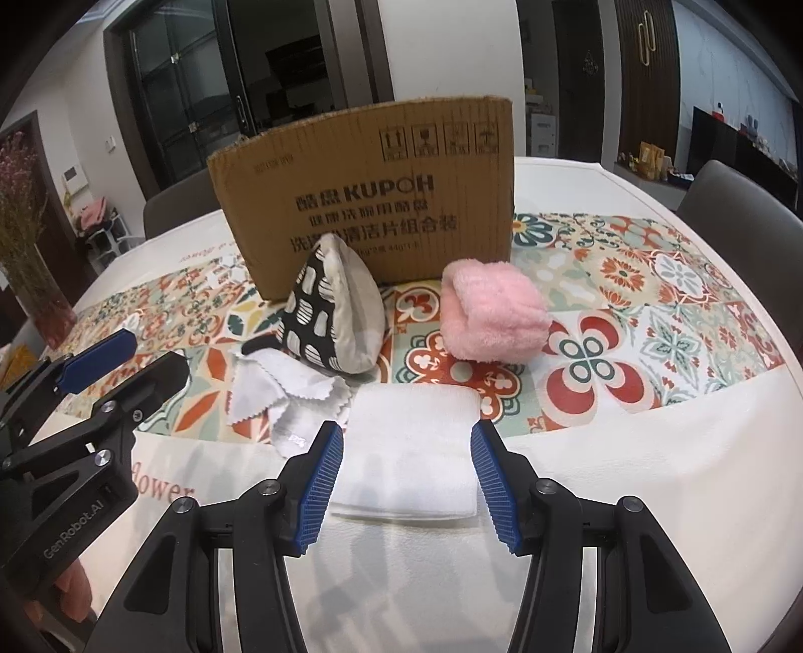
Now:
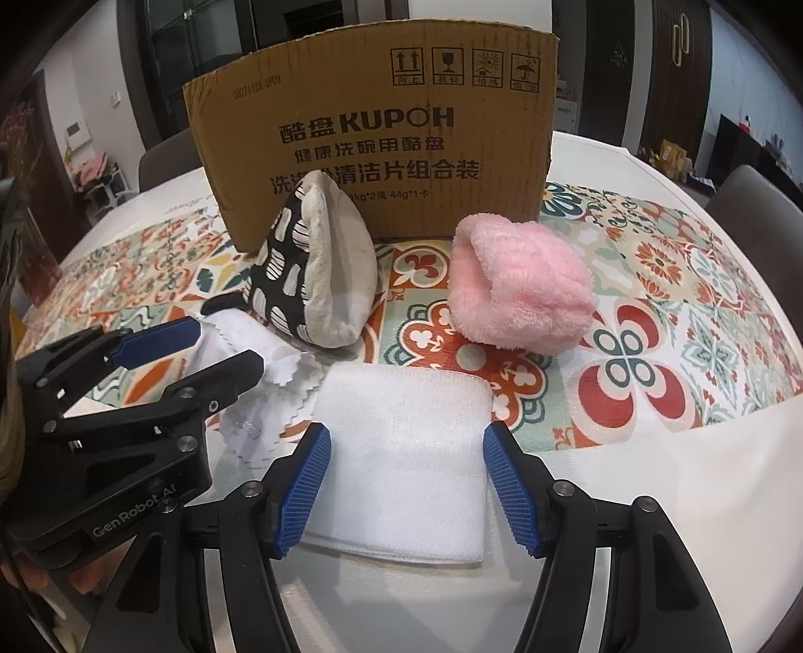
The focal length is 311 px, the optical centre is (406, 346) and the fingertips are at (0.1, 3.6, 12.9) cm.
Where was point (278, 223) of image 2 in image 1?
[303, 278]
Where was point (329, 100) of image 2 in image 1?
[334, 174]
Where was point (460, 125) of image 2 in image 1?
[439, 188]
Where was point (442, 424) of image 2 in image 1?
[441, 423]
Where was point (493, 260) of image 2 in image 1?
[467, 300]
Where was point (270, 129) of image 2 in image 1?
[287, 199]
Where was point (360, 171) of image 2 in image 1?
[363, 231]
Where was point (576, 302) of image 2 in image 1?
[532, 322]
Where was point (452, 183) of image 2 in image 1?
[437, 234]
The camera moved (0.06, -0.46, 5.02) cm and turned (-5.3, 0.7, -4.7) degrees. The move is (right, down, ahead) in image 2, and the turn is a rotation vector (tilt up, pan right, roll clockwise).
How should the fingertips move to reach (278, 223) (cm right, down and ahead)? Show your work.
In image 1: (303, 278)
Lens distortion: too large to triangulate
Depth by eye: about 15.3 cm
Right of the camera: about -7.2 cm
Down from the camera: about -6.9 cm
Offset = (right, down, depth) - fingertips = (-7.2, -6.9, 15.3) - (0.1, 3.6, 12.9) = (-7.3, -10.5, 2.4) cm
Between the fingers? no
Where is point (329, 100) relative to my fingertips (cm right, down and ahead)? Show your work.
In image 1: (334, 174)
Lens distortion: too large to triangulate
Depth by eye: about 12.9 cm
Right of the camera: about -4.3 cm
Down from the camera: about -13.8 cm
Offset = (right, down, depth) - fingertips = (-4.3, -13.8, 12.9) - (0.1, 3.6, 12.9) = (-4.4, -17.4, 0.0) cm
Between the fingers? no
